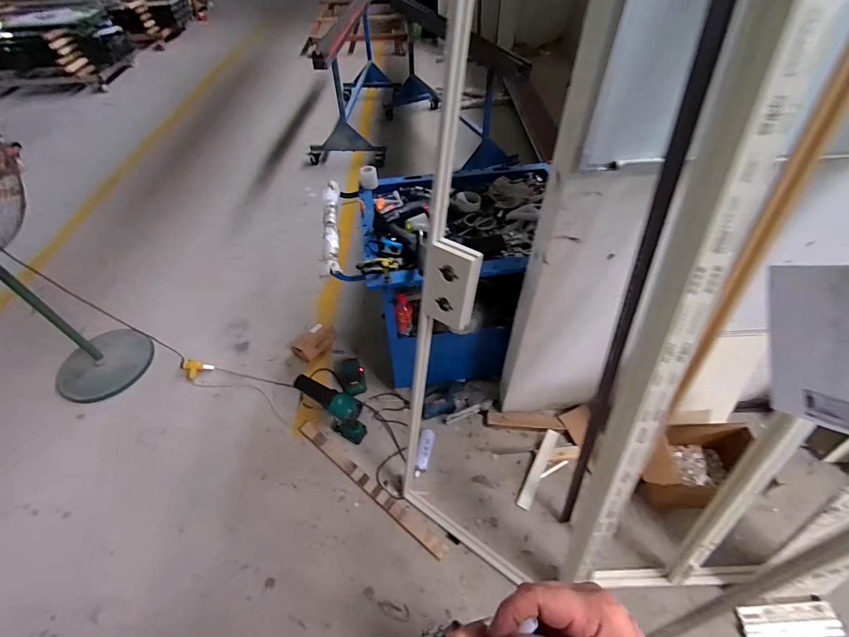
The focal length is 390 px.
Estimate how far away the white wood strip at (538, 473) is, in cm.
149.0
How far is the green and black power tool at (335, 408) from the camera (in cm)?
153.6
